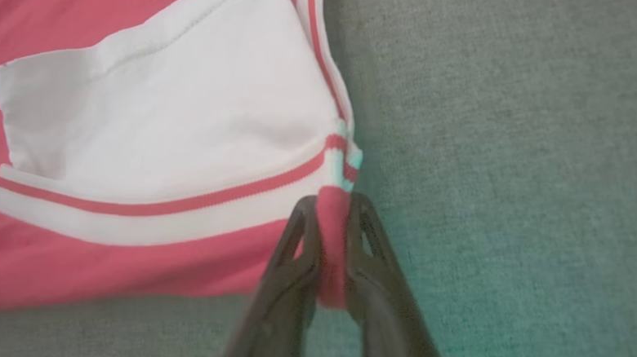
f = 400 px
1. What's the distance between the surface at 421,41 and the folded-in white sleeve @ 164,85? Use a full sentence.
Measured in 3D, the distance from the surface at 421,41 to the folded-in white sleeve @ 164,85 is 103 millimetres.
2. Give me the depth of the folded-in white sleeve @ 164,85. Use a full sentence.
In camera coordinates, the folded-in white sleeve @ 164,85 has a depth of 164 millimetres.
3. Please report the distance between the lens and the surface at 542,81. Use a full sentence.
The distance from the camera to the surface at 542,81 comes out to 133 millimetres.
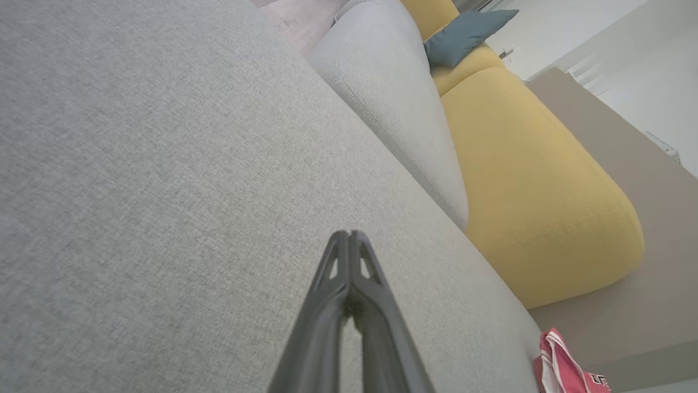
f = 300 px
4. What's the distance between the surface at 341,48 and the garment @ 569,384? Use a full sentence.
Measured in 3D, the distance from the surface at 341,48 to the garment @ 569,384 is 760 millimetres.
5. Give me the depth of the surface at 341,48. Use a full sentence.
In camera coordinates, the surface at 341,48 has a depth of 696 millimetres.
6. Please report the distance between the lens and the garment @ 569,384. Use a full sentence.
The distance from the camera to the garment @ 569,384 comes out to 415 millimetres.
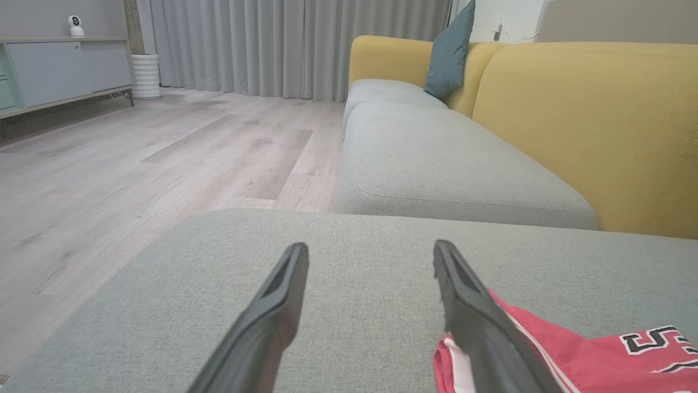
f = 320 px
7. What's the distance between the jersey @ 612,388 and the surface at 477,354? Use a full sentence.
Measured in 3D, the distance from the jersey @ 612,388 to the surface at 477,354 is 193 millimetres.
8. Give me the depth of the surface at 488,353. Use a full sentence.
In camera coordinates, the surface at 488,353 has a depth of 64 millimetres.
9. Please report the distance between the lens and the jersey @ 612,388. Use a full sentence.
The distance from the camera to the jersey @ 612,388 comes out to 176 millimetres.
